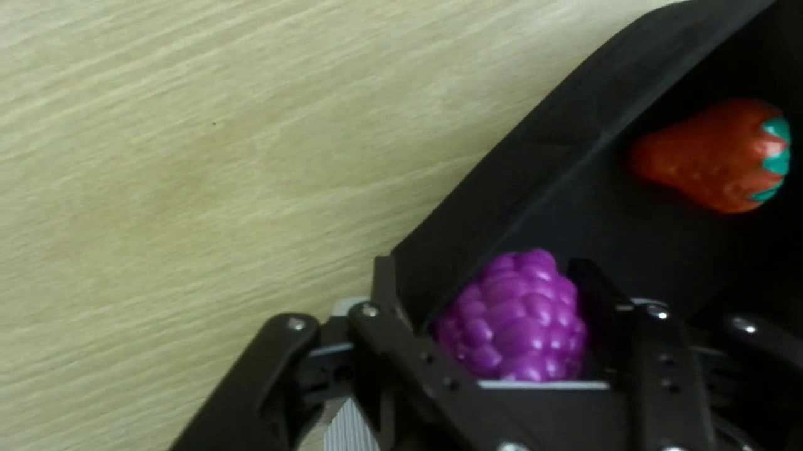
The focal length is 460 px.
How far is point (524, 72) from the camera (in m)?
0.195
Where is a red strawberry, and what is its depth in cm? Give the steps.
Location: (715, 156)
Endpoints: (695, 115), (740, 213)
Span in pixels = √((740 - 695)² + (213 - 115)²) = 108 px
Actual span ≈ 4.4 cm
Depth = focal length × actual span / span in pixels = 460 × 4.4 / 108 = 18.7 cm
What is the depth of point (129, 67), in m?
0.169
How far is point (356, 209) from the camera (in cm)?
19.9
